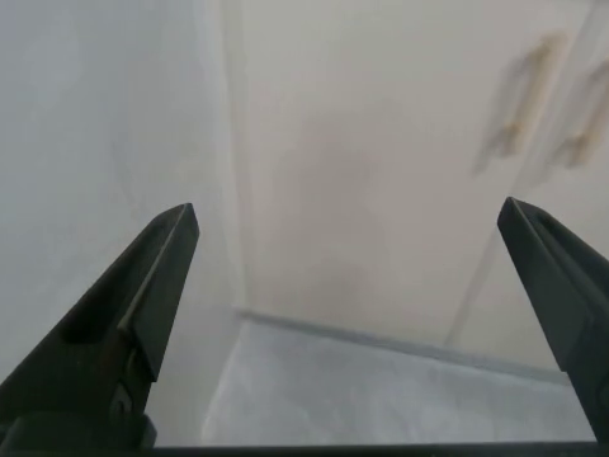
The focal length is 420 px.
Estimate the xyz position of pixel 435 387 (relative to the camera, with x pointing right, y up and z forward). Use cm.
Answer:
(27.7, -33.5, 85.8)

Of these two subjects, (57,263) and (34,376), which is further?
(57,263)

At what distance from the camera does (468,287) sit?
0.665 m

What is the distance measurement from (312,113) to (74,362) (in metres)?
0.485

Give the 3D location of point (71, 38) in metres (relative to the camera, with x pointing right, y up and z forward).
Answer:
(-0.165, 0.135, 0.300)

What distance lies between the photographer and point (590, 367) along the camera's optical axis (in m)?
0.086

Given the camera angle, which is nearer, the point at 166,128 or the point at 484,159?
the point at 166,128

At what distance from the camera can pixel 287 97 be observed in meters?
0.519

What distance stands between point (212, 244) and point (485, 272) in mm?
424

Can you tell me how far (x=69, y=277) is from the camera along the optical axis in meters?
0.347

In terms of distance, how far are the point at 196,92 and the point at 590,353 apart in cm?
46.7

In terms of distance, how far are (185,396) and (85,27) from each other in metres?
0.558

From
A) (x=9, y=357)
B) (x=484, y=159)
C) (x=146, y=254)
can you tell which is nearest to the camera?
(x=146, y=254)

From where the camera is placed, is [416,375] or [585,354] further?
[416,375]

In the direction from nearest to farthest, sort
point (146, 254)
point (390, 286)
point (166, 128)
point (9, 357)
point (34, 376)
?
point (34, 376) < point (146, 254) < point (9, 357) < point (166, 128) < point (390, 286)

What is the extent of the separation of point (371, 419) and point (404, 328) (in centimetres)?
20.8

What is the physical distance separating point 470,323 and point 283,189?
16.02 inches

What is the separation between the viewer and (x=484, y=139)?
19.73 inches

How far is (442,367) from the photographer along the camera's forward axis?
2.915ft

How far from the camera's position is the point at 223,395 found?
831mm

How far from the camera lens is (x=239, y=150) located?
588 mm

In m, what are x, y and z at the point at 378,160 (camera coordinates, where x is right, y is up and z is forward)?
(0.099, 0.090, 0.549)

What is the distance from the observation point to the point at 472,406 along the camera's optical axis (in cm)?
83.4
